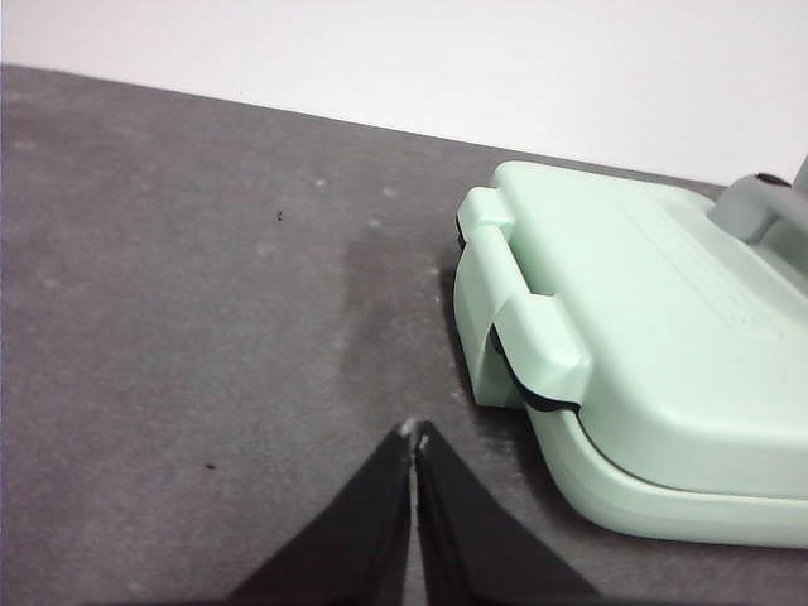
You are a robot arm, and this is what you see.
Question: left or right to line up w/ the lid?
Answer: right

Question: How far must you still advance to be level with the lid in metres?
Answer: roughly 0.132 metres

